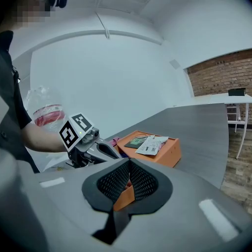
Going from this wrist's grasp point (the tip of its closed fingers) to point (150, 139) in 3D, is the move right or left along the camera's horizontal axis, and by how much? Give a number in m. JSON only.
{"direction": "right", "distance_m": 0.086}

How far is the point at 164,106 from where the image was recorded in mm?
974

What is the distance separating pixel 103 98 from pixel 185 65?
160.2cm

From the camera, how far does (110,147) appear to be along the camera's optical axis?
22.0cm

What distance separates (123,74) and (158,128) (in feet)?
2.201

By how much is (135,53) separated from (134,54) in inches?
1.85

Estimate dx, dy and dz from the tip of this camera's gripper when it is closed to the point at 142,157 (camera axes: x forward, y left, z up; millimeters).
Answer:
(94, -43, -43)

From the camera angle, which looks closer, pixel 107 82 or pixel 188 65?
pixel 107 82

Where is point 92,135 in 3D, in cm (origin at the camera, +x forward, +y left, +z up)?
(19.6, 9.2, -2.5)

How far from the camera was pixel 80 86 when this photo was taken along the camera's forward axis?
57.4 centimetres

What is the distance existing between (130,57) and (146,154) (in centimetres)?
106.7

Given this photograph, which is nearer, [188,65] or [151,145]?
[151,145]

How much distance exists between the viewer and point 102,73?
63.3cm

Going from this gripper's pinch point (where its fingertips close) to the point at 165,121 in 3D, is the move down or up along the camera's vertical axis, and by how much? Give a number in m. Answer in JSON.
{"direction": "up", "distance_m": 0.080}

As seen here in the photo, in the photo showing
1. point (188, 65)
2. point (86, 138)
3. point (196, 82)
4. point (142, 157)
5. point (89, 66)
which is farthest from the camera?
point (196, 82)

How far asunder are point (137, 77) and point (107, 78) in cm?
35.2

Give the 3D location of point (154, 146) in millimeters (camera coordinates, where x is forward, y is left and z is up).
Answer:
(205, -83, -60)

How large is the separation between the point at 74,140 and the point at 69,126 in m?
0.032

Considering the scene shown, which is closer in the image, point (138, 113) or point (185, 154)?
point (185, 154)

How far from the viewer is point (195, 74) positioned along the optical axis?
90.8 centimetres

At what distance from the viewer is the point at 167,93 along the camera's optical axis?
988 mm

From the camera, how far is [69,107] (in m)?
0.563

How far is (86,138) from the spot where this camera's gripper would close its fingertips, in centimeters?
11.9

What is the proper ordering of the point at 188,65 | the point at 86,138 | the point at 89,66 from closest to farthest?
the point at 86,138 < the point at 89,66 < the point at 188,65

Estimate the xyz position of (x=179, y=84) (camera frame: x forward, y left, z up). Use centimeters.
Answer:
(112.4, -103.3, 79.8)

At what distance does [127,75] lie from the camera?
2.386ft

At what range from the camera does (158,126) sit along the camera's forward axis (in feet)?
1.745
